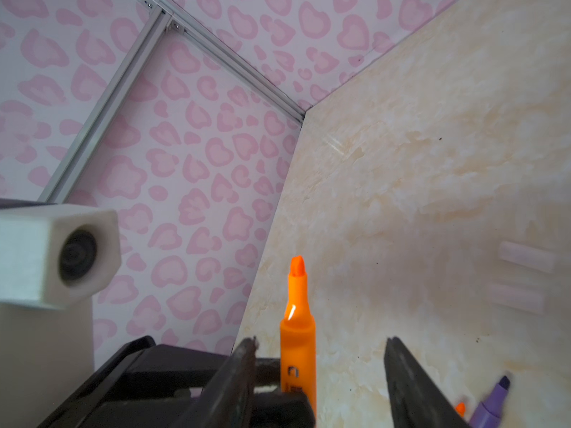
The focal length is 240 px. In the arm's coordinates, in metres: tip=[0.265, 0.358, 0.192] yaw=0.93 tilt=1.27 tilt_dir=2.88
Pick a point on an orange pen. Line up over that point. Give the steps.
Orange pen: at (298, 324)
Where the gripper would land: (319, 351)
Error right in the image ≈ -0.001 m
Error up in the image ≈ 0.008 m
Image right, in the arm's axes = (cos(yaw), sin(yaw)) = (cos(0.93), sin(0.93)) = (0.598, 0.802)
Image up, in the arm's axes = (-sin(yaw), cos(yaw)) = (-0.802, 0.598)
Move = error right × image right + error up × image up = -0.001 × (0.598, 0.802) + 0.008 × (-0.802, 0.598) = (-0.007, 0.004) m
Goal = tip + move = (0.265, 0.358) + (-0.007, 0.004) = (0.258, 0.362) m
Distance to move = √((-0.007)² + 0.004²) = 0.008 m
Already lined up (within 0.02 m)? 0.008 < 0.02, so yes
